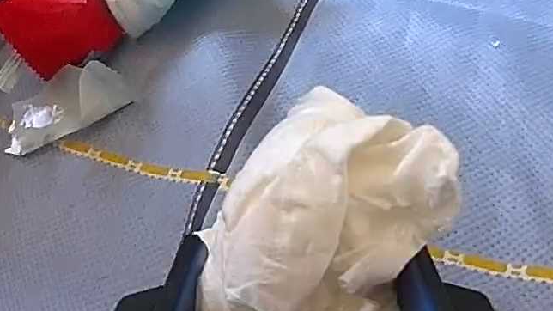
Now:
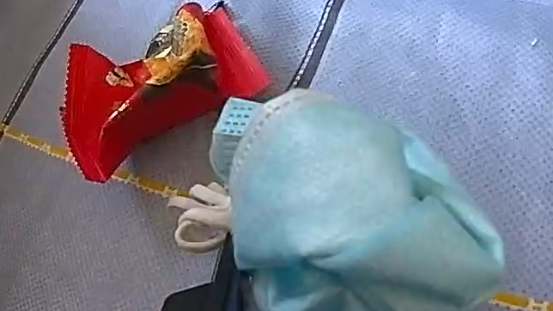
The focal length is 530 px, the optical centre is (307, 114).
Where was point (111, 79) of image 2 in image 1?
moved
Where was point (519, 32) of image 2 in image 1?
[481, 35]
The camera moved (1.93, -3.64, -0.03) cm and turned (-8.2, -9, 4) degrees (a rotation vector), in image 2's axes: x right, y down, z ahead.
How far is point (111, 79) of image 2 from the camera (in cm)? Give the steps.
Same point in image 1: it moved, so can't triangulate
Depth by eye ≈ 20.7 cm
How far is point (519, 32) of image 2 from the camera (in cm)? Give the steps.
Same point in image 1: (481, 35)
Lens distortion: too large to triangulate
Depth by eye ≈ 19.2 cm
